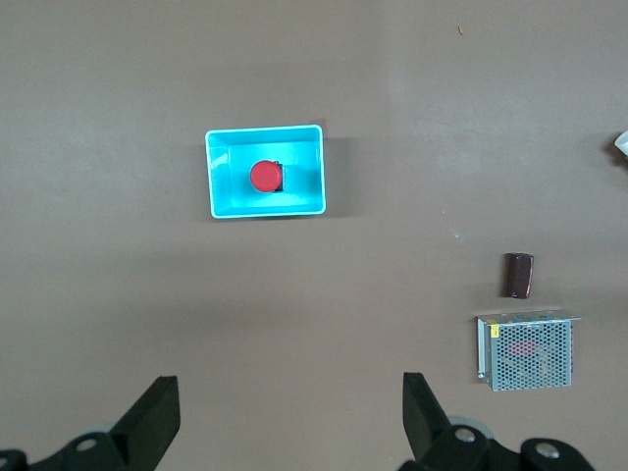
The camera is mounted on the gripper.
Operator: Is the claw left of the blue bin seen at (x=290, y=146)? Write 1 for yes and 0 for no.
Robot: 0
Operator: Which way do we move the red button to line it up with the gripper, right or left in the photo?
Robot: right
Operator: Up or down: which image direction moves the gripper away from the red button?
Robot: down
